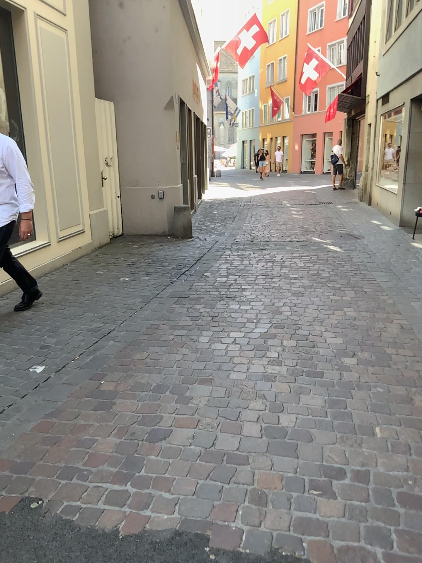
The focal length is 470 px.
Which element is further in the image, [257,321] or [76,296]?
[76,296]

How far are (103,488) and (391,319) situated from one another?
2813mm

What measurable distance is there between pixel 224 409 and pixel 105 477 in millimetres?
756

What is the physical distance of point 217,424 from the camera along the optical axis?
2.38 metres

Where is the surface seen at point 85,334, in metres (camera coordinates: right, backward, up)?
(-0.99, -3.68, -0.43)

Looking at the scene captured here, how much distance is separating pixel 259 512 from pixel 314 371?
1.30 m

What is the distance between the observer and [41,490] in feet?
6.33

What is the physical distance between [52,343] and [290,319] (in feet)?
6.21

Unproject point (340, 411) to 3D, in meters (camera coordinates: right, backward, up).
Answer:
(0.68, -2.49, -0.70)

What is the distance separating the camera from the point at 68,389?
280 cm

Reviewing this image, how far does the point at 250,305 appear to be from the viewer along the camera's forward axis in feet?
14.1

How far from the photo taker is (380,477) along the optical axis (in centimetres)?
198

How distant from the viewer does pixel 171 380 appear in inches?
113

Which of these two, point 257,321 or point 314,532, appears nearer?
point 314,532

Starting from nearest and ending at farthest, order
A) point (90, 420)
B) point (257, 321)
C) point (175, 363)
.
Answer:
point (90, 420)
point (175, 363)
point (257, 321)

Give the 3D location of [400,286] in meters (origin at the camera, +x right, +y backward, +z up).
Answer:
(1.97, -4.90, -0.06)

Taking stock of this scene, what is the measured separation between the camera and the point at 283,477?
198 cm

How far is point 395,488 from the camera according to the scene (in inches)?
75.3

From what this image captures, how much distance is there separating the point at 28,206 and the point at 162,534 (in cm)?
276

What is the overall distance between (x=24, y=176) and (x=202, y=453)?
259 centimetres

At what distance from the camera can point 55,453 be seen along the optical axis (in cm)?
218

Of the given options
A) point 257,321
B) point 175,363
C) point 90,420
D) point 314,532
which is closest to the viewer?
point 314,532

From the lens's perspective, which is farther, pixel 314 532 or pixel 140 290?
pixel 140 290
